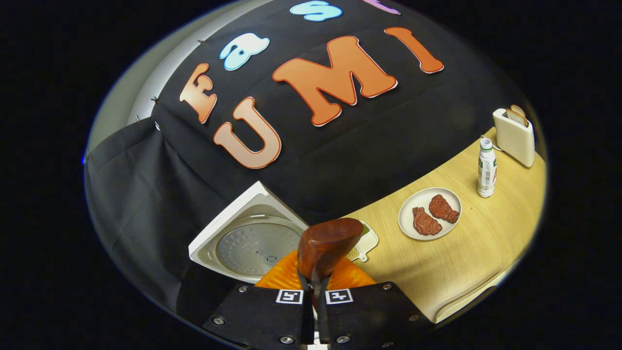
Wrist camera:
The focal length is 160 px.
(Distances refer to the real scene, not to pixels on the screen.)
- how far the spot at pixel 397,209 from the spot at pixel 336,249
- Close to 53.0 cm.
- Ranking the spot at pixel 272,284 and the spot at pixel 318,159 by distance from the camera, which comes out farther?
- The more distant is the spot at pixel 318,159.
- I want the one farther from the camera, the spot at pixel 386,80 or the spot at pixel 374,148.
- The spot at pixel 374,148 is the farther one.
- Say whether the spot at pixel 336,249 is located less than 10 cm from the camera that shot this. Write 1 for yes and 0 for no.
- 1
